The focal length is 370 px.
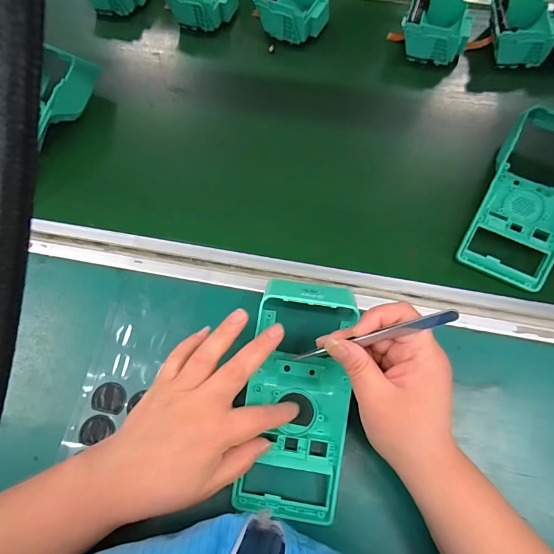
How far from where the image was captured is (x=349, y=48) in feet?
1.64

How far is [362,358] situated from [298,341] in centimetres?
8.8

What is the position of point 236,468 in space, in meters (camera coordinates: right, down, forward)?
(-0.030, 0.141, 0.267)

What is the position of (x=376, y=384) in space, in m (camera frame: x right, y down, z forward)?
(0.067, 0.073, 0.252)

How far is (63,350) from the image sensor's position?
1.104ft

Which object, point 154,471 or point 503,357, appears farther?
point 503,357

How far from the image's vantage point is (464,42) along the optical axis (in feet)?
1.52

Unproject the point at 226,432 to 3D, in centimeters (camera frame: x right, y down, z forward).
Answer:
(-3.6, 10.9, 25.4)

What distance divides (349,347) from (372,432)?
0.06 m

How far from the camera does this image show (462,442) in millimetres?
311

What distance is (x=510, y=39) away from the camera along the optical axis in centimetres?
45.3

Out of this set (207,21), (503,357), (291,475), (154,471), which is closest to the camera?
(154,471)

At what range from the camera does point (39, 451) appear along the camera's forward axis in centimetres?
30.7

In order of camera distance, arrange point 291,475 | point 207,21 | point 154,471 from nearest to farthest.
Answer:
1. point 154,471
2. point 291,475
3. point 207,21

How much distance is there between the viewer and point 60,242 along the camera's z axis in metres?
0.39

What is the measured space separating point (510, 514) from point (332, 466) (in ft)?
0.39

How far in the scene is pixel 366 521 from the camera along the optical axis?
0.972 ft

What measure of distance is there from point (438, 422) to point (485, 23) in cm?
52.0

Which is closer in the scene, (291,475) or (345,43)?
(291,475)

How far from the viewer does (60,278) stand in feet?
1.19

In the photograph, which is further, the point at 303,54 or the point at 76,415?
the point at 303,54

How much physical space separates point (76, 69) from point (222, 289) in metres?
0.29

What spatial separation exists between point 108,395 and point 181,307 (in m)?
0.10
